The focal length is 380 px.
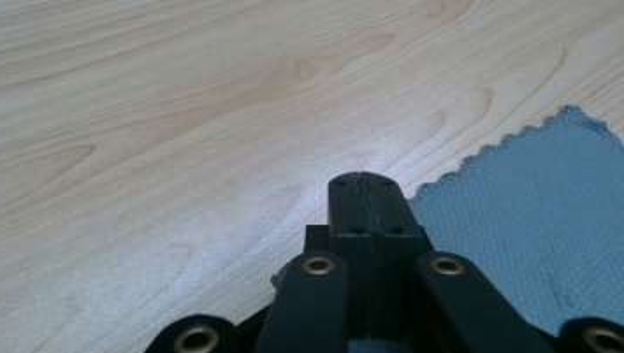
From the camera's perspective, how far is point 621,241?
16.1 centimetres

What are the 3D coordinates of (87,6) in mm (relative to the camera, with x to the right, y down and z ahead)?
(-122, -93, 211)

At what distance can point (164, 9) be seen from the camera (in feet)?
0.701

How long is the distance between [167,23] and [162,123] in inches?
2.64

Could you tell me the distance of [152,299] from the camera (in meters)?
0.139

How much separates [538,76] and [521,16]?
50mm

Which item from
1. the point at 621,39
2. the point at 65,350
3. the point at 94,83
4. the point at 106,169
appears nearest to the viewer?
the point at 65,350

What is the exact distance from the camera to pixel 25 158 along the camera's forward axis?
0.536ft

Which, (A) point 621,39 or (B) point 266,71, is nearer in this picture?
(B) point 266,71

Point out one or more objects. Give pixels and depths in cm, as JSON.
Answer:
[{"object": "scalloped cloth", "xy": [556, 227], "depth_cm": 16.3}, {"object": "desk", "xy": [169, 104], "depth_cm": 18.2}]

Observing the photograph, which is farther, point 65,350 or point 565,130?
point 565,130

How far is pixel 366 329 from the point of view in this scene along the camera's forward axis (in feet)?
0.279

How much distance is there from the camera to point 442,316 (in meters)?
0.062

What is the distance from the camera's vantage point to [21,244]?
0.146 m

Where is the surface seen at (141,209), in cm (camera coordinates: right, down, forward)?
(-6.9, 1.4, 15.5)

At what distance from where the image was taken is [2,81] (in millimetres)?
182

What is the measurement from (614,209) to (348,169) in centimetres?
12.3

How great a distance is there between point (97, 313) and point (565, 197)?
0.199 meters
